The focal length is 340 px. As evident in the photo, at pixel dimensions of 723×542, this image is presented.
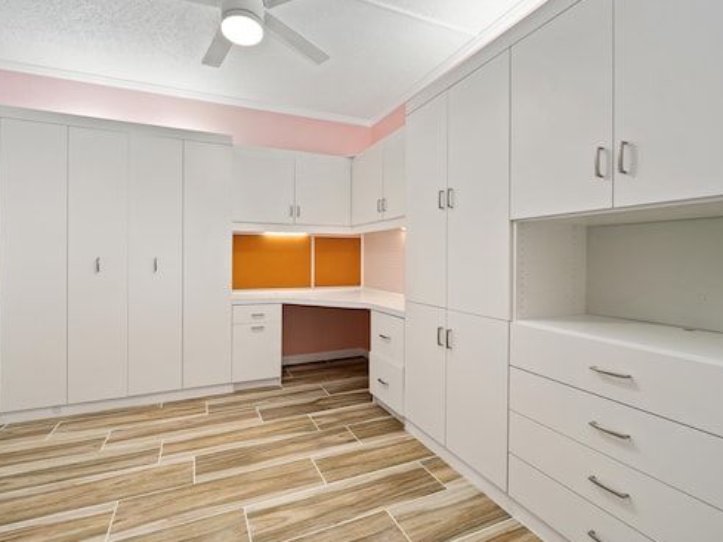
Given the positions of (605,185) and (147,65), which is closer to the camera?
(605,185)

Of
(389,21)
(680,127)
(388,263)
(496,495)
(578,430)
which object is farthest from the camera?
(388,263)

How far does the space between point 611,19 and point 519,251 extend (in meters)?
0.89

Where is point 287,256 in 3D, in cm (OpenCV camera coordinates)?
(-85, -17, 363)

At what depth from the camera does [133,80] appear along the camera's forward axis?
2796mm

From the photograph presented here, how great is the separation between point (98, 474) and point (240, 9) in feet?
8.49

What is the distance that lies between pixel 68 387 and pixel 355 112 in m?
3.76

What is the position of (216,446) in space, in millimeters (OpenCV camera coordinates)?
(-935, 1117, 2042)

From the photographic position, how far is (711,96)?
1081 millimetres

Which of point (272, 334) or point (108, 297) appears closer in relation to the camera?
point (108, 297)

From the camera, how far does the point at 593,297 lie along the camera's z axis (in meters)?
1.89

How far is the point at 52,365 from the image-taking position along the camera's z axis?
217 centimetres

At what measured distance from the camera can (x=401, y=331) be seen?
2422mm

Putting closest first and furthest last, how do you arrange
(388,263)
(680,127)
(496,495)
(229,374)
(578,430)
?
(680,127)
(578,430)
(496,495)
(229,374)
(388,263)

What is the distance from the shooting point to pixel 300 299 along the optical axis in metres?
3.02

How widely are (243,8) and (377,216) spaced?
6.17 ft

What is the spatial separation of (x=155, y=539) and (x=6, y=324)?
191 cm

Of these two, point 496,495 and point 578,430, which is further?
point 496,495

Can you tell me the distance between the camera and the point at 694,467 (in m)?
1.14

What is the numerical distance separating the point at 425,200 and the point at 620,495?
1.58 metres

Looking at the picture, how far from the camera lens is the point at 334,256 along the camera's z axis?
390 centimetres

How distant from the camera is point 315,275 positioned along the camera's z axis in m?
3.79

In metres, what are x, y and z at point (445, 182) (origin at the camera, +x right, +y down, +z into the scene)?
(0.47, -0.52, 2.02)
